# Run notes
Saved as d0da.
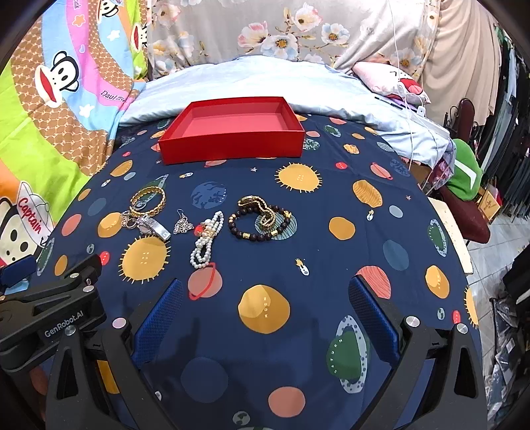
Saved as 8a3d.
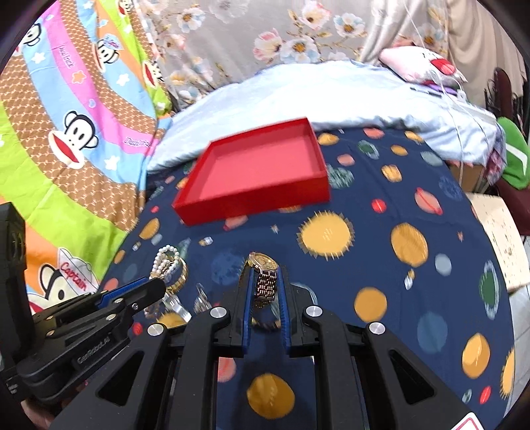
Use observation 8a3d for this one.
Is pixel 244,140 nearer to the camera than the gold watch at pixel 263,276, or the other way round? gold watch at pixel 263,276
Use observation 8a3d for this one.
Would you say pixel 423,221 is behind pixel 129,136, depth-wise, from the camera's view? No
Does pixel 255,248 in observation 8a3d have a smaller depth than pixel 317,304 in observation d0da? No
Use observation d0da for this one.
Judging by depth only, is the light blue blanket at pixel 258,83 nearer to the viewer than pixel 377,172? No
